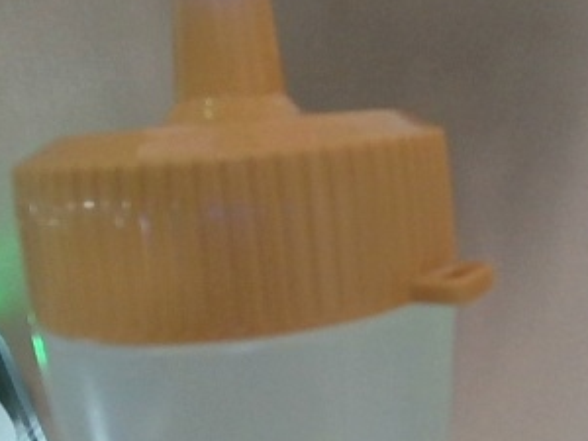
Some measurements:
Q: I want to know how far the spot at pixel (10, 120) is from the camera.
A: approx. 39.6 centimeters
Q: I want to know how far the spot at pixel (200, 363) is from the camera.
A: approx. 8.2 centimeters
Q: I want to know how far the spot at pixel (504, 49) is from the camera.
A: approx. 25.8 centimeters
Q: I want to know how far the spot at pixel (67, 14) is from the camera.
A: approx. 33.8 centimeters
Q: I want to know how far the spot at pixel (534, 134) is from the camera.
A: approx. 27.2 centimeters
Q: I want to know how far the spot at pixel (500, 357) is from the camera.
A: approx. 34.3 centimeters
